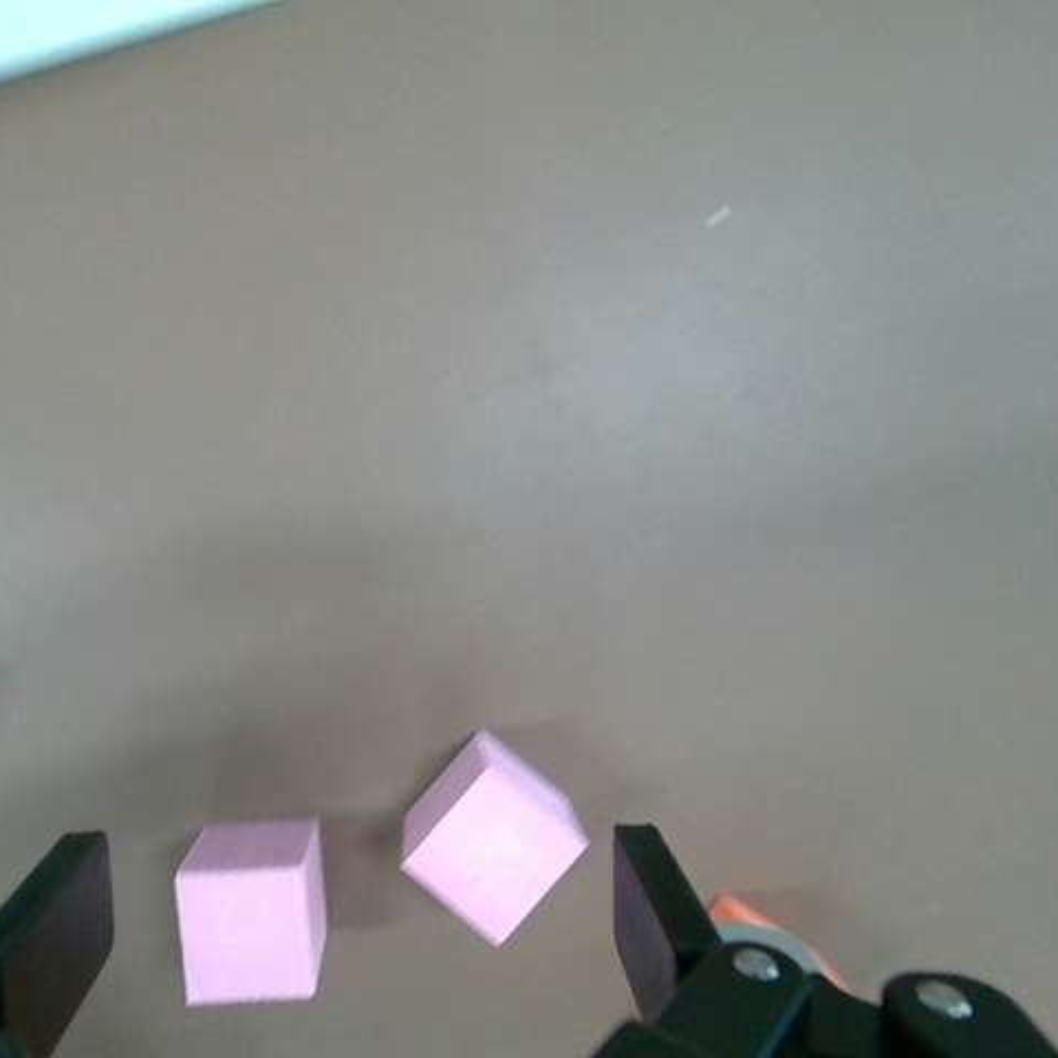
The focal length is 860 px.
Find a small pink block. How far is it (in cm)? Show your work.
Location: (494, 832)
Edge pixels: (432, 787), (550, 889)
Size in the image = √((550 − 432)² + (889 − 787)²) = 156 px
Actual size ≈ 7.4 cm
Distance from the camera = focal length × actual size ÷ size in the image = 860 × 7.4 ÷ 156 = 40.8 cm
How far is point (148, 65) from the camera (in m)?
0.43
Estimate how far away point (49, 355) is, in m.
0.44
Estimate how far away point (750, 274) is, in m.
0.43
